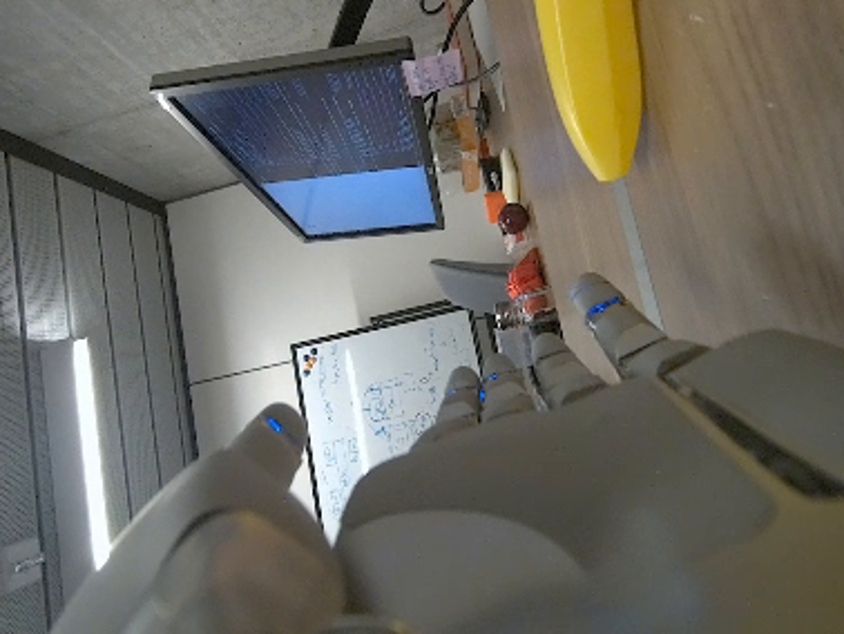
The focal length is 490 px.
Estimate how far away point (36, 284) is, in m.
1.688
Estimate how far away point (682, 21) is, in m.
0.163
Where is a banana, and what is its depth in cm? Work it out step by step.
Pixel: (586, 5)
Edges: (538, 26), (636, 21)
Span in the image = sqrt((636 - 538)^2 + (26 - 21)^2) = 98 px
Actual span ≈ 3.7 cm
Distance = focal length * actual span / span in the image = 490 * 3.7 / 98 = 18.5 cm
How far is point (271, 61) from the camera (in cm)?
66.0
